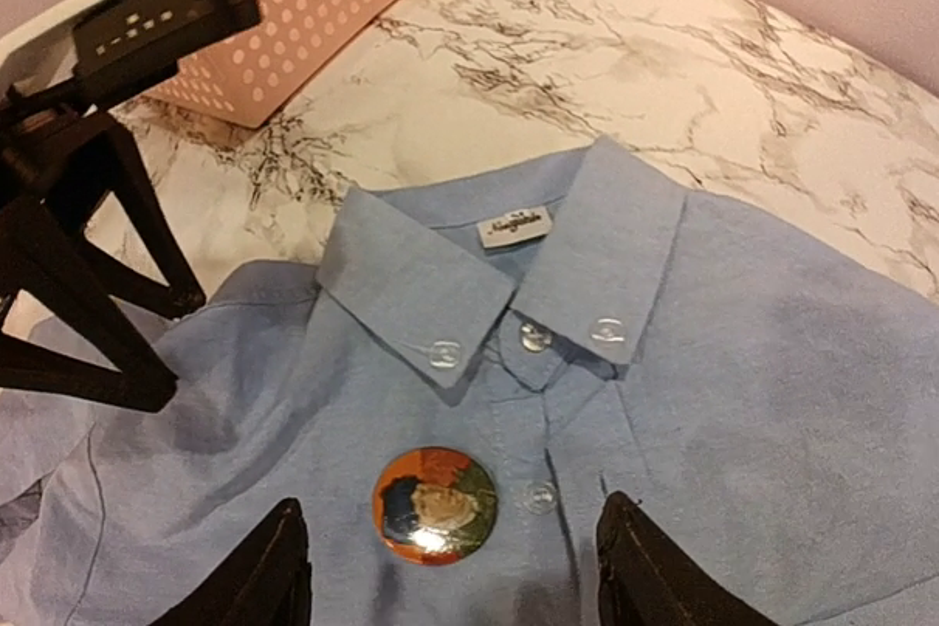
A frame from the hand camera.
(1) Sliding the blue shirt located at (733, 377) straight sideways out of the frame, which way is the longer trip, right or left?
Solution: left
(2) Scanning this image left to right, as in English, would you reach the blue shirt located at (733, 377) before or after the centre?
Solution: after
